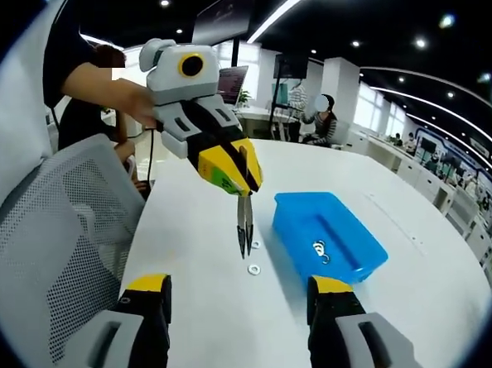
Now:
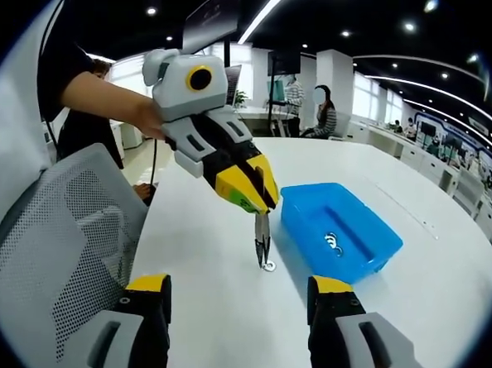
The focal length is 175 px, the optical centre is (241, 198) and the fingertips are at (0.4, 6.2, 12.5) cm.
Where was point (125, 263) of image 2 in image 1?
[120, 254]
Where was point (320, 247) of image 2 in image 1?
[308, 253]
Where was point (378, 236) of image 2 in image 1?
[365, 248]
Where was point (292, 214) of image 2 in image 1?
[284, 220]
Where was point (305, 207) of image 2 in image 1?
[297, 214]
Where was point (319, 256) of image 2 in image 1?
[306, 262]
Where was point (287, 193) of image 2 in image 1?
[282, 199]
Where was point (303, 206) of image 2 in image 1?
[296, 212]
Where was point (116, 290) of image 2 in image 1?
[109, 281]
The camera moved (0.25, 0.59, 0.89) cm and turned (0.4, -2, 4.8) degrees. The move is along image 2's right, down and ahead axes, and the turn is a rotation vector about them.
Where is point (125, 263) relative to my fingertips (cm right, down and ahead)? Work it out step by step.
In image 1: (120, 254)
Lens distortion: too large to triangulate
Depth ~ 22.2 cm
Right of the camera ~ -18.7 cm
Down from the camera ~ 10.4 cm
Offset = (right, down, depth) - fingertips = (-18.7, 10.4, 22.2) - (0.4, 6.2, 12.5) = (-19.1, 4.2, 9.7) cm
Between the fingers? no
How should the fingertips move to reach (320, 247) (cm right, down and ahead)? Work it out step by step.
In image 1: (308, 253)
Lens distortion: too large to triangulate
Depth ~ 17.6 cm
Right of the camera ~ 8.7 cm
Down from the camera ~ 5.5 cm
Offset = (right, down, depth) - fingertips = (8.7, 5.5, 17.6) - (0.4, 6.2, 12.5) = (8.3, -0.7, 5.1) cm
Between the fingers? no
